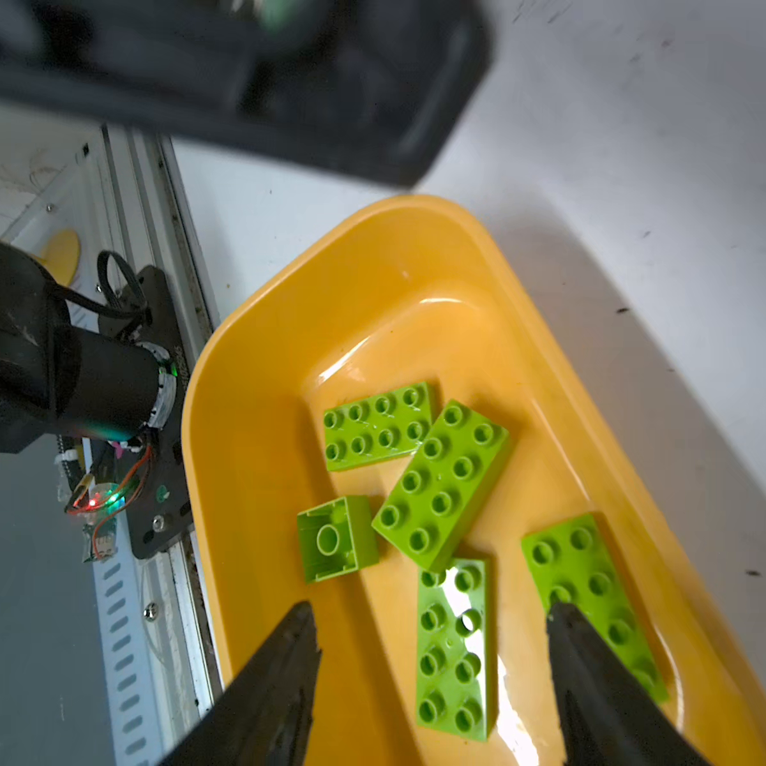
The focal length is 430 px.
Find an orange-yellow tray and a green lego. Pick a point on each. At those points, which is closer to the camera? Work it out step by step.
Orange-yellow tray: pixel (270, 371), depth ≈ 22.9 cm
Green lego: pixel (452, 649), depth ≈ 18.4 cm
Comparison: 18.4 < 22.9
Closer: green lego
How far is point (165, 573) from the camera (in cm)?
26.8
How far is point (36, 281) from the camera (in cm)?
22.1
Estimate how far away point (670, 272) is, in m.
0.188
